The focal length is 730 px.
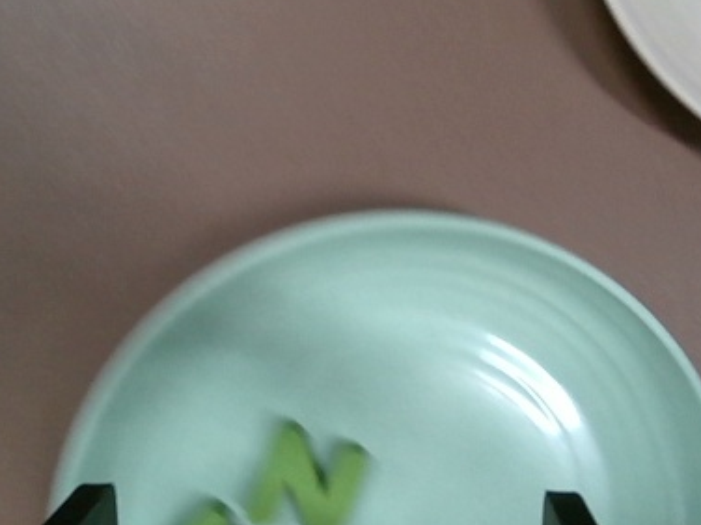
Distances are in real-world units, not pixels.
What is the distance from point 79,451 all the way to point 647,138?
0.195 metres

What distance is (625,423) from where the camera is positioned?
21.9cm

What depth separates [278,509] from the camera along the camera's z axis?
0.732 feet

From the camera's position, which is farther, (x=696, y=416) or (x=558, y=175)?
(x=558, y=175)

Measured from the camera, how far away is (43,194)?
0.222 m

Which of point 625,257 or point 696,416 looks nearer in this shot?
point 696,416

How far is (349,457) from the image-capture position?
222 millimetres

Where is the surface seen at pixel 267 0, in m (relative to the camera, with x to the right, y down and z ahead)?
(-0.025, -0.080, 0.220)

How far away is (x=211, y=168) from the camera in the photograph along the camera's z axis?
223 millimetres

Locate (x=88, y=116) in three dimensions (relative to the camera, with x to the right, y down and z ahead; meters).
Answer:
(-0.079, -0.044, 0.221)

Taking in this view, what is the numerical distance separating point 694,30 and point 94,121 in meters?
0.188

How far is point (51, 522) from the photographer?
139 mm

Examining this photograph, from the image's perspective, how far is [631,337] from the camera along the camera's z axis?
8.21 inches

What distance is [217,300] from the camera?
0.206 m

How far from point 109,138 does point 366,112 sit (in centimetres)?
7.9

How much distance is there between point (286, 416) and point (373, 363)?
31 mm

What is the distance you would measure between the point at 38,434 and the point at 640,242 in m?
0.199

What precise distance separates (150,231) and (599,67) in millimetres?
150

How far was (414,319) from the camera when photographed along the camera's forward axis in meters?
0.221

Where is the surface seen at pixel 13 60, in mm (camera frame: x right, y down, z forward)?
(-101, -61, 219)
